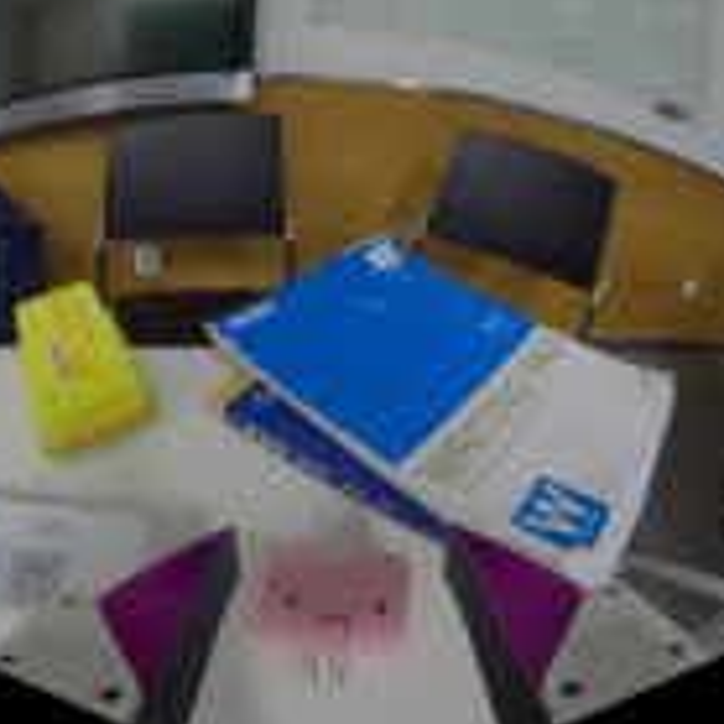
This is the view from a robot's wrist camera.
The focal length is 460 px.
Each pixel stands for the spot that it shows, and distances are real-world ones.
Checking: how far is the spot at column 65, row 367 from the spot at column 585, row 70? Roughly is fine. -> 1.54 meters
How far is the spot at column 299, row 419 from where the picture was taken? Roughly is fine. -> 0.28 meters
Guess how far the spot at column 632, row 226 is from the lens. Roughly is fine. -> 1.47 meters
